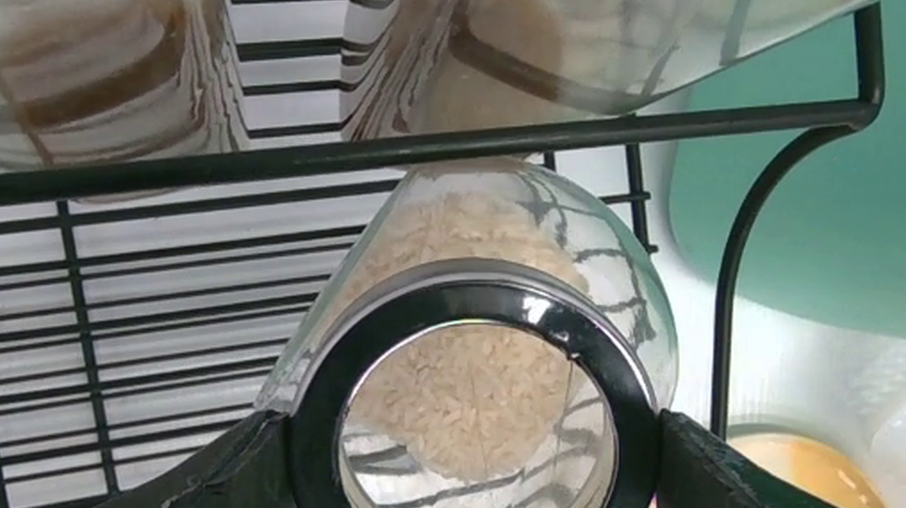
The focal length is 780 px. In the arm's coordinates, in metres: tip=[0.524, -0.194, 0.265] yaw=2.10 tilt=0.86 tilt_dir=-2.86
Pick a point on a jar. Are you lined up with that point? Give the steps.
Jar: at (473, 380)
Going straight down, the gripper lands at: (478, 431)
Error right in the picture ≈ -0.004 m
Error up in the picture ≈ 0.011 m
Picture right, in the arm's axes = (cos(yaw), sin(yaw)) = (cos(2.10), sin(2.10)) = (-0.505, 0.863)
Picture up, in the arm's axes = (-sin(yaw), cos(yaw)) = (-0.863, -0.505)
Move = error right * picture right + error up * picture up = -0.004 * (-0.505, 0.863) + 0.011 * (-0.863, -0.505) = (-0.007, -0.009) m
New position = tip + move = (0.524, -0.194) + (-0.007, -0.009) = (0.517, -0.203) m
Distance to move = sqrt((-0.007)^2 + (-0.009)^2) = 0.011 m
Lined up (within 0.02 m)? 0.011 < 0.02, so yes
